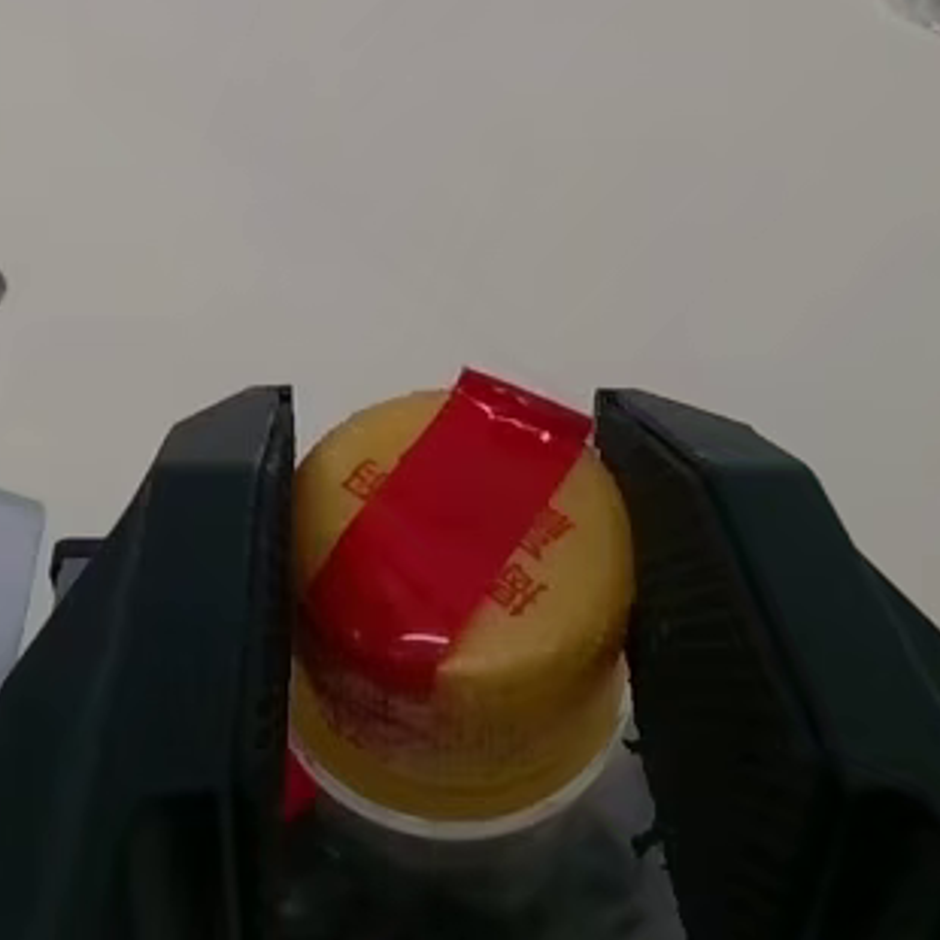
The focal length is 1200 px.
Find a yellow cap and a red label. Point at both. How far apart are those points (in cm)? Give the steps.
Yellow cap: pixel (517, 714), depth ≈ 7.9 cm
Red label: pixel (416, 562), depth ≈ 8.2 cm
Gap across the image ≈ 1.2 cm
Depth gap = 8.2 − 7.9 = 0.3 cm
Distance = √(gap across the image² + depth gap²) = √(1.2² + 0.3²) = 1.2 cm
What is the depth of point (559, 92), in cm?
47.4
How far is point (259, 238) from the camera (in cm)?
41.1
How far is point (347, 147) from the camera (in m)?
0.449
